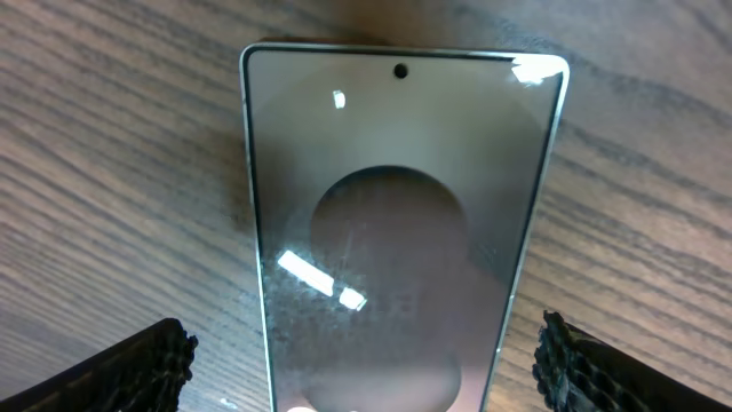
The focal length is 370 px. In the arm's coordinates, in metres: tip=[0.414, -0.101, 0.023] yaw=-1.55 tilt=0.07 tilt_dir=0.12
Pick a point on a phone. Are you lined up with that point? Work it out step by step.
Phone: pixel (400, 135)
Where the gripper would land: (364, 275)
Gap right in the image ≈ 0.010 m
Gap up in the image ≈ 0.046 m
Image right, in the arm's axes = (cos(yaw), sin(yaw)) = (cos(-1.55), sin(-1.55)) = (0.021, -1.000)
Image up, in the arm's axes = (-sin(yaw), cos(yaw)) = (1.000, 0.021)
Move = gap right * image right + gap up * image up = 0.010 * (0.021, -1.000) + 0.046 * (1.000, 0.021) = (0.046, -0.009) m
Goal = tip + move = (0.414, -0.101) + (0.046, -0.009) = (0.460, -0.110) m
Length of the move = sqrt(0.046^2 + (-0.009)^2) = 0.047 m
Lined up (within 0.02 m)? 0.047 >= 0.02, so no
